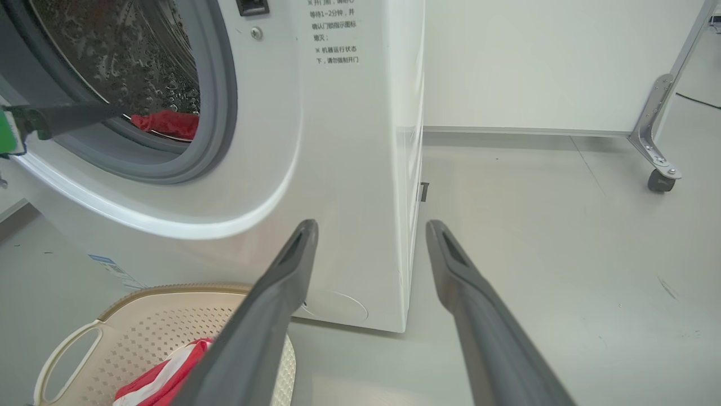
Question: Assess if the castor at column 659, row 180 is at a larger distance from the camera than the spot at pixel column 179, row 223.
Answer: yes

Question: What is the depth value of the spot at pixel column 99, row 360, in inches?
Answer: 15in

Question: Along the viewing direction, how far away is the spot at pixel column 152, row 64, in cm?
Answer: 56cm

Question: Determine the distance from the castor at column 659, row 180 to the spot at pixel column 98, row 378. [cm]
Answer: 115cm

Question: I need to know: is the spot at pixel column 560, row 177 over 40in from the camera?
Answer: no

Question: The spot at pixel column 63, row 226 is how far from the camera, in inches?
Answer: 17in

